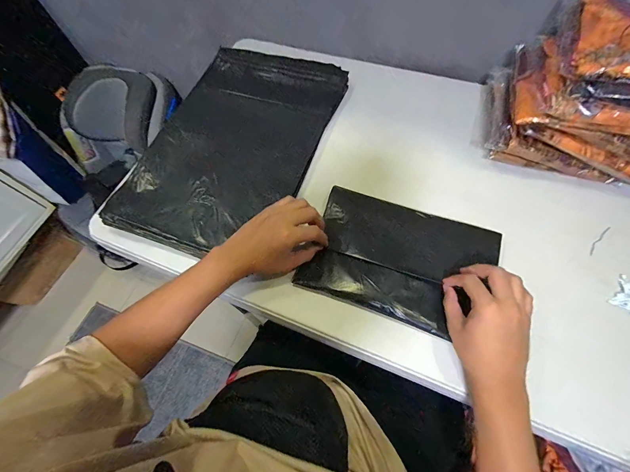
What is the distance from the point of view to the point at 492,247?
461 millimetres

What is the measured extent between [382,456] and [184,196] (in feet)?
1.729

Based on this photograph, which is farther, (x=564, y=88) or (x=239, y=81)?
(x=239, y=81)

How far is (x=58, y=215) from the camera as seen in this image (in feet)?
3.732

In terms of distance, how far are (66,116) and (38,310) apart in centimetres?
80.0

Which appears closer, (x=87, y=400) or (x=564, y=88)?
(x=87, y=400)

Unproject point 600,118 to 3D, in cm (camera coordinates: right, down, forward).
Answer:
(39.3, -16.1, 41.1)

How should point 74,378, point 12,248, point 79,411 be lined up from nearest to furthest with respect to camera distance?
point 79,411 → point 74,378 → point 12,248

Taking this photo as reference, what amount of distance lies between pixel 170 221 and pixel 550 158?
0.638 m

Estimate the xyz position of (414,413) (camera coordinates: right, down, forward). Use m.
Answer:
(0.179, 0.318, 0.536)

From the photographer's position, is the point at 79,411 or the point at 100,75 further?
the point at 100,75

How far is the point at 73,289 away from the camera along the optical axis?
4.201ft

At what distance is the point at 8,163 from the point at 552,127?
4.440ft

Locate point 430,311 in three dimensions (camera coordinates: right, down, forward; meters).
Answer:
(0.162, 0.107, 0.420)

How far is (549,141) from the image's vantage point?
18.40 inches

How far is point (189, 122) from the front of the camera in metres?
0.600

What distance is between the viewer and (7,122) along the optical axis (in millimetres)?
827

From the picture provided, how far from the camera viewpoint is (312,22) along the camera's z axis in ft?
2.214

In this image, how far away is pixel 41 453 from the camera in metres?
0.246

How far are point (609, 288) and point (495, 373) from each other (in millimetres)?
254

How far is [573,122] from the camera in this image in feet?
1.402

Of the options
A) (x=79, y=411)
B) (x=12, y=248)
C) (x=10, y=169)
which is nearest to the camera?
(x=79, y=411)

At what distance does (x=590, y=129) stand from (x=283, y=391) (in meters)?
0.599
